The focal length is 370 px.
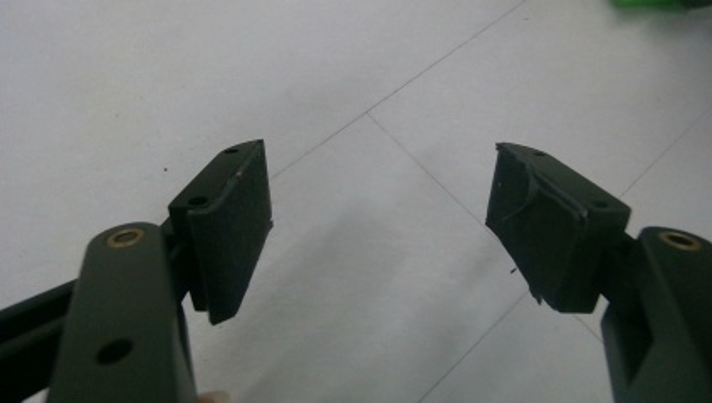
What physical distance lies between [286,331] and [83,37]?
17.1 centimetres

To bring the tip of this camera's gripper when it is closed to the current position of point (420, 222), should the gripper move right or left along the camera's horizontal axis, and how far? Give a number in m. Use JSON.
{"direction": "right", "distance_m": 0.019}

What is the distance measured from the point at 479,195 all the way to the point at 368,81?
7.0 centimetres

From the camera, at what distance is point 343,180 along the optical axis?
0.143 meters

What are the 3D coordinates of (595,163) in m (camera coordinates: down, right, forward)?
(-0.015, 0.095, 0.144)

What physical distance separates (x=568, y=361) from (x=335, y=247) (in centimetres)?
8.5

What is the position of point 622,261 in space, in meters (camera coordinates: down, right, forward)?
(0.012, 0.052, 0.071)

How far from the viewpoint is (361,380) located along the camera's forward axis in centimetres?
11.5

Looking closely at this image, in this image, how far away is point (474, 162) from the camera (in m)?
0.145

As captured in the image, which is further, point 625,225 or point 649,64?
point 649,64

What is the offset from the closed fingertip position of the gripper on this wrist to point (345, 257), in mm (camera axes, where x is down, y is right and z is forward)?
(25, -9, 23)

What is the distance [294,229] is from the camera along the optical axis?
5.31 inches

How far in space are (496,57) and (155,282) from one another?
0.163 meters

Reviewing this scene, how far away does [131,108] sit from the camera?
0.157 metres

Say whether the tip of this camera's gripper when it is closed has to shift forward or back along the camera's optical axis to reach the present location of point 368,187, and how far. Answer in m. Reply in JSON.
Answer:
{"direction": "forward", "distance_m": 0.034}

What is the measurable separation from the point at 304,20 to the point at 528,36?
4.20 inches

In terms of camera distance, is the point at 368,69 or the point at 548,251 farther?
the point at 368,69

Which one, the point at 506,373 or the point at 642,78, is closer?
the point at 506,373

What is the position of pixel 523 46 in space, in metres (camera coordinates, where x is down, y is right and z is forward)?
(-0.072, 0.077, 0.168)

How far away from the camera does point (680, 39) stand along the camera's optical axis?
0.168m

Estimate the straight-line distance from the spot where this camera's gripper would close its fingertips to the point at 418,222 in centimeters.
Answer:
3.6

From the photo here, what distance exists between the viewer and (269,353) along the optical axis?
11.8 cm

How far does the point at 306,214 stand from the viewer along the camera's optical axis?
0.137 meters

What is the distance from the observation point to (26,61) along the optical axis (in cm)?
16.8

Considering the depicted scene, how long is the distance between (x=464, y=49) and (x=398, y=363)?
138 millimetres

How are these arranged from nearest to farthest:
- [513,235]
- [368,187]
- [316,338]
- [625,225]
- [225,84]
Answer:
[625,225], [513,235], [316,338], [368,187], [225,84]

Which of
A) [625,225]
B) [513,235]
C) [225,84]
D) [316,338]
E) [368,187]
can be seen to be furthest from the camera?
[225,84]
